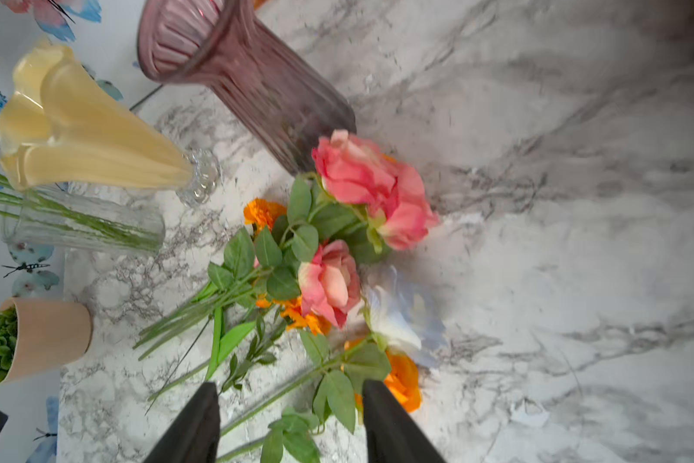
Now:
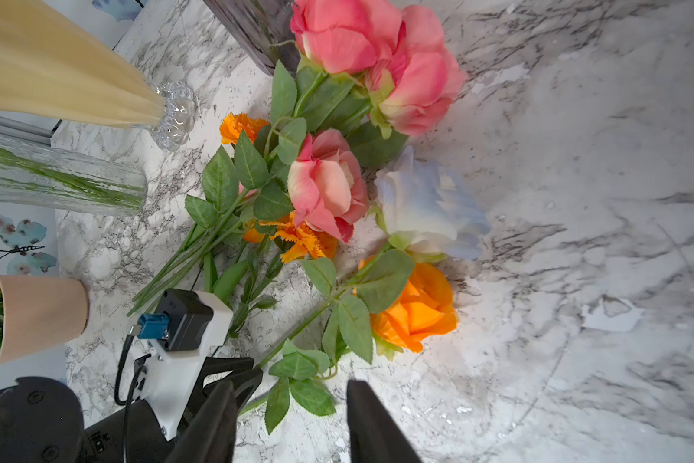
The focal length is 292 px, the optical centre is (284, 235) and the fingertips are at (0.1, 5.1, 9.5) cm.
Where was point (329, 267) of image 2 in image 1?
[323, 342]
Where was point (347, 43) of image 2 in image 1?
[354, 190]
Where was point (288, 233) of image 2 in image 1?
[294, 311]
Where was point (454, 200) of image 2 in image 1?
[422, 322]
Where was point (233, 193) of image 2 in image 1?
[249, 265]
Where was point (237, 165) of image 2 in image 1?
[256, 245]
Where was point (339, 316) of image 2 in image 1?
[328, 386]
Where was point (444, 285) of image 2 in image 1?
[413, 371]
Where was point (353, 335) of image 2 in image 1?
[339, 406]
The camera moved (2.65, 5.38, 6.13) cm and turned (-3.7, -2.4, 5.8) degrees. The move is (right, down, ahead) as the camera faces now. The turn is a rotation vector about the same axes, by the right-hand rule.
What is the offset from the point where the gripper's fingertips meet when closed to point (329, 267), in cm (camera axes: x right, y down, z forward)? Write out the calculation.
In image 1: (323, 342)
Lens distortion: small, but non-square pixels can throw off triangulation
Depth by eye ≈ 22.8 cm
Right of the camera ≈ 3.5 cm
Down from the camera ≈ 2.3 cm
Offset = (right, down, depth) − fingertips = (3.5, 2.3, 22.8) − (0.1, 5.1, 9.5) = (3.4, -2.8, 13.3) cm
Between the fingers? no
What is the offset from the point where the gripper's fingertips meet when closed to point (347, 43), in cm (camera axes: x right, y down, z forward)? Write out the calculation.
In image 1: (354, 190)
Lens distortion: small
With the camera's turn undone = (354, 190) rotated by (3.7, 2.4, -5.8) degrees = (362, 162)
Parallax in y = 162 − 43 = 119 px
Pixels from centre = 162 − 235 = -73 px
Depth = (focal length × move down − pixels from centre × move ahead) ÷ parallax = (292 × 5.38 − (-73) × 6.13) ÷ 119 = (1570.96 − (-447.49)) ÷ 119 = 2018.45 ÷ 119 = 17.0 cm
Right of the camera ≈ 3.7 cm
Down from the camera ≈ -10.4 cm
Offset = (right, down, depth) − fingertips = (3.7, -10.4, 17.0) − (0.1, 5.1, 9.5) = (3.6, -15.5, 7.5) cm
Between the fingers? no
